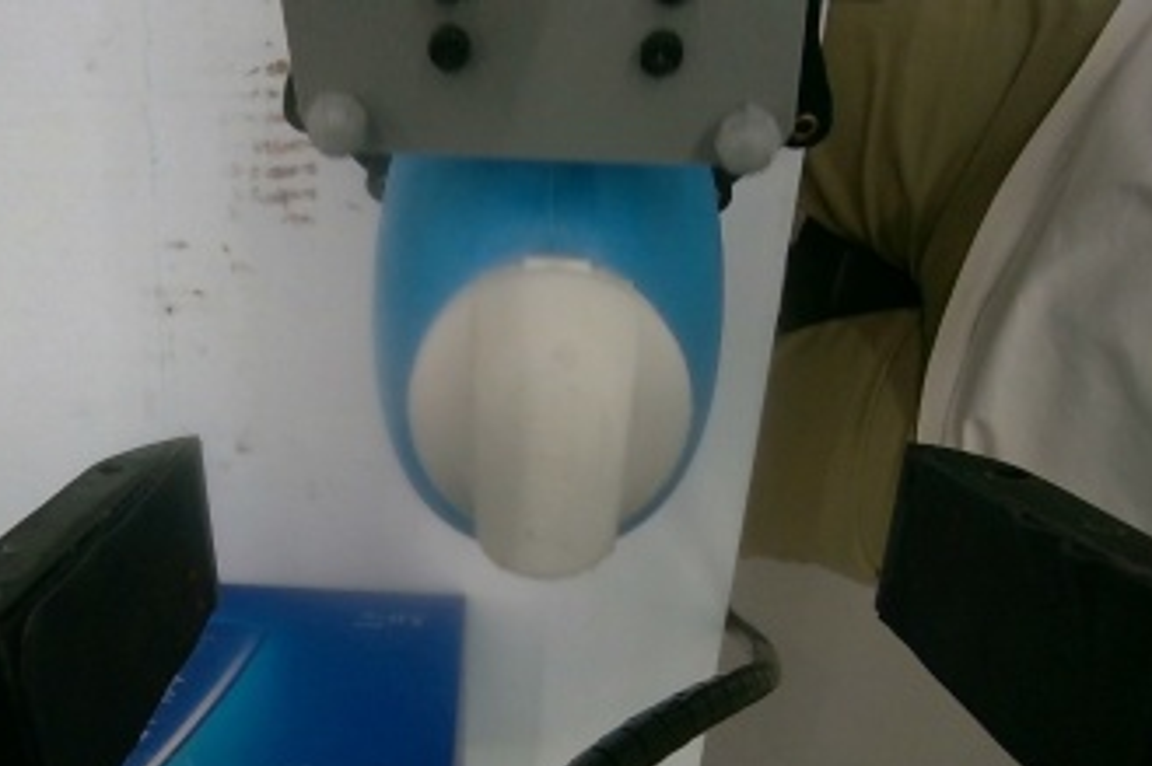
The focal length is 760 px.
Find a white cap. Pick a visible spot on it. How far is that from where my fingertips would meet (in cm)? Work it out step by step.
Where the fingertips would meet: at (534, 471), depth ≈ 11.4 cm
White cap: at (547, 389), depth ≈ 8.3 cm
Ahead = object depth - fingertip depth = 8.3 - 11.4 = -3.1 cm
Right of the fingertips ≈ -0.1 cm
Down from the fingertips ≈ -1.1 cm
Distance = sqrt(ahead^2 + right^2 + down^2) = sqrt((-3.1)^2 + (-0.1)^2 + (-1.1)^2) = 3.3 cm
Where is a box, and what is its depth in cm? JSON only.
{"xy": [302, 736], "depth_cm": 28.7}
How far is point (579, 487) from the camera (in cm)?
8.4
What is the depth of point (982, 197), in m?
0.443
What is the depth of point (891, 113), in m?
0.437
